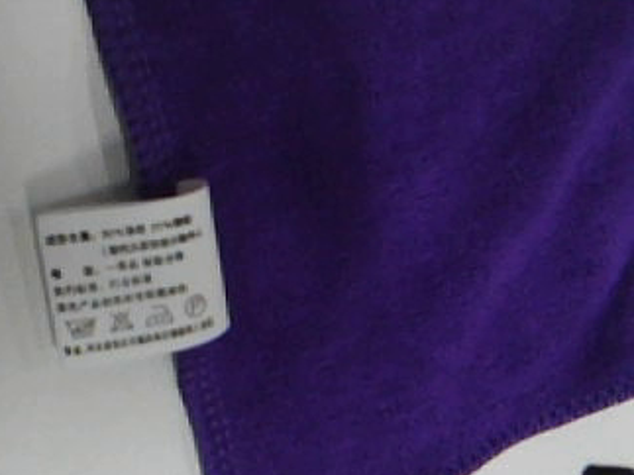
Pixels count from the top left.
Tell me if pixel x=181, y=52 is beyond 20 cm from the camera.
No
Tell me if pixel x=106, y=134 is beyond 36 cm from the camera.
No
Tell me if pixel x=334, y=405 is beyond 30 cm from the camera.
No
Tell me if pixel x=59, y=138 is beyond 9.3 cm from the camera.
Yes
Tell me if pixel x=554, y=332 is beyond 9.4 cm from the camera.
Yes
